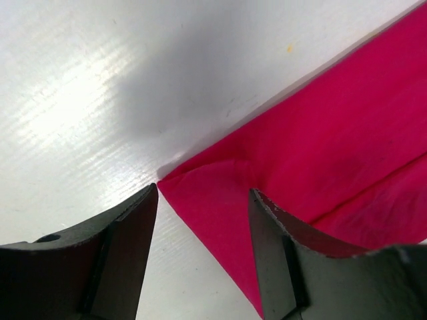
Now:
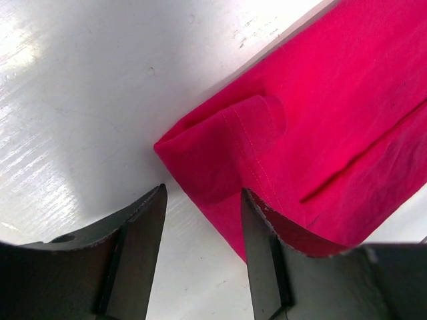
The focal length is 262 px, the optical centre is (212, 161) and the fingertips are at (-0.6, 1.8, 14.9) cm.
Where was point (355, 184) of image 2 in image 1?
[343, 226]
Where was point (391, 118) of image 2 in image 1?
[380, 170]
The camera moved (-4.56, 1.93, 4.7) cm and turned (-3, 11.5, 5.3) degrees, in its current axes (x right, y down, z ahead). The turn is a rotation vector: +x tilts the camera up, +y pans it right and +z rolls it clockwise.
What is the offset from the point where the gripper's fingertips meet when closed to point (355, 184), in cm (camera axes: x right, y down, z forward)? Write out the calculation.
In image 1: (343, 226)
Lens distortion: small
Without the rotation = (343, 226) rotated by (3, -11.5, -5.3) degrees = (286, 198)
Disparity in x = 286 − 355 = -69 px
Pixels from centre = 286 − 212 = 74 px
Depth = (focal length × move right − pixels from centre × move ahead) ÷ disparity = (262 × (-4.56) − 74 × 4.7) ÷ (-69) = (-1194.72 − 347.8) ÷ (-69) = -1542.52 ÷ (-69) = 22.4 cm
Right of the camera = (x − centre x) × depth ÷ focal length = (355 − 212) × 22.4 ÷ 262 = 12.2 cm
Down from the camera = (y − centre y) × depth ÷ focal length = (184 − 161) × 22.4 ÷ 262 = 2.0 cm
From the fingertips = (right, down, depth) − fingertips = (12.2, 2.0, 22.4) − (-0.6, 1.8, 14.9) = (12.8, 0.2, 7.5) cm
Between the fingers? no
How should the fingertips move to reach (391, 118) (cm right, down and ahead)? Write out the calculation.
In image 1: (380, 170)
Lens distortion: small
Without the rotation = (380, 170) rotated by (3, -11.5, -5.3) degrees = (313, 144)
Disparity in x = 313 − 391 = -78 px
Pixels from centre = 313 − 212 = 101 px
Depth = (focal length × move right − pixels from centre × move ahead) ÷ disparity = (262 × (-4.56) − 101 × 4.7) ÷ (-78) = (-1194.72 − 474.7) ÷ (-78) = -1669.42 ÷ (-78) = 21.4 cm
Right of the camera ≈ 14.8 cm
Down from the camera ≈ -3.6 cm
From the fingertips = (right, down, depth) − fingertips = (14.8, -3.6, 21.4) − (-0.6, 1.8, 14.9) = (15.4, -5.4, 6.5) cm
Between the fingers? no
